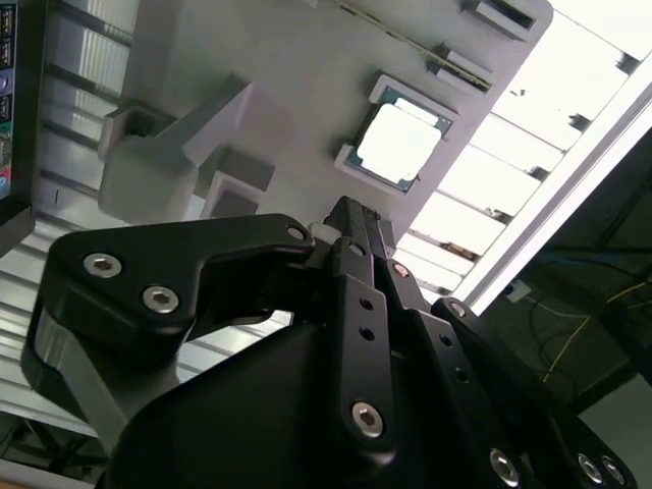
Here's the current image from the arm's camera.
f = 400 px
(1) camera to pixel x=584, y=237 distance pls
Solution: It's about 47 in away.
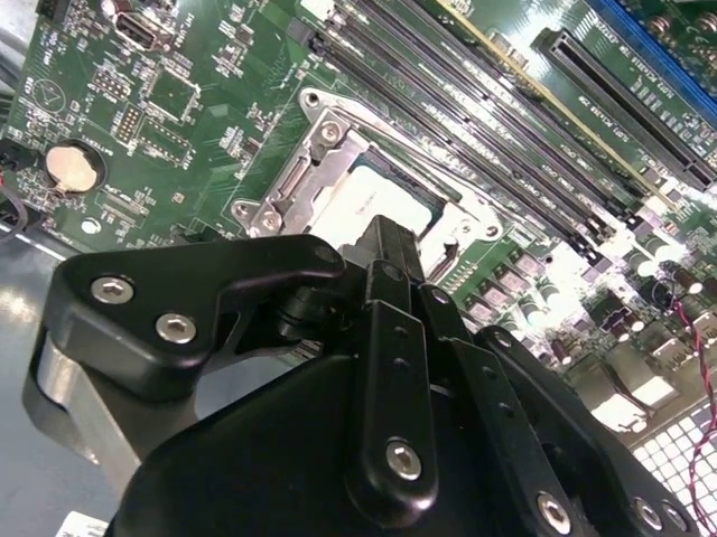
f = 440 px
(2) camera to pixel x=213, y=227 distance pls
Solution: It's about 8 in away.
